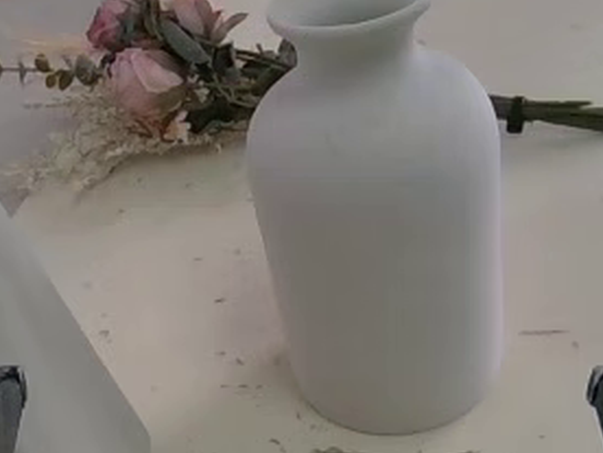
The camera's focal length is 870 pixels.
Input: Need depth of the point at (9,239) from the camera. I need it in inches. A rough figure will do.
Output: 9 in
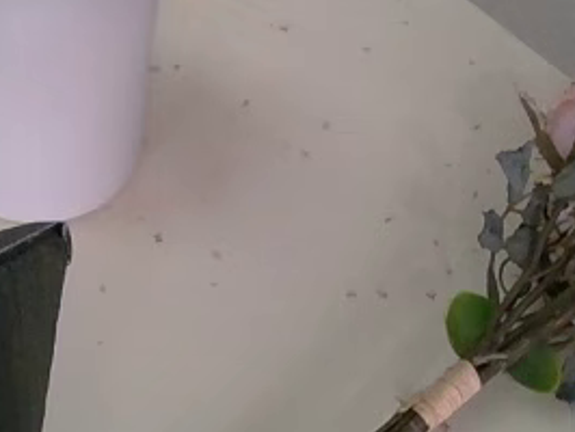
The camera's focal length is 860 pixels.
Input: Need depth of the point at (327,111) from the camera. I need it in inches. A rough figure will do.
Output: 15 in
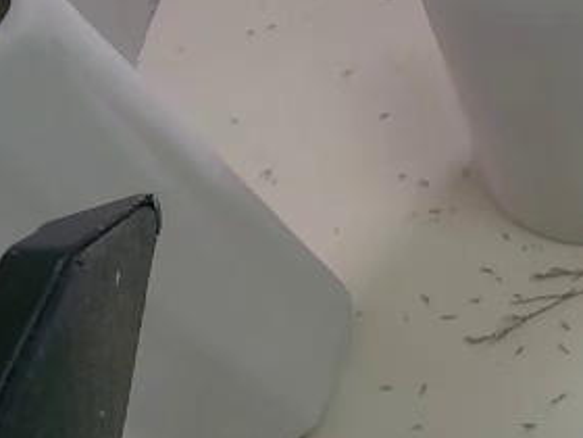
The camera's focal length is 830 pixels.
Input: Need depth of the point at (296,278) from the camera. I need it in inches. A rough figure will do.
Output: 9 in
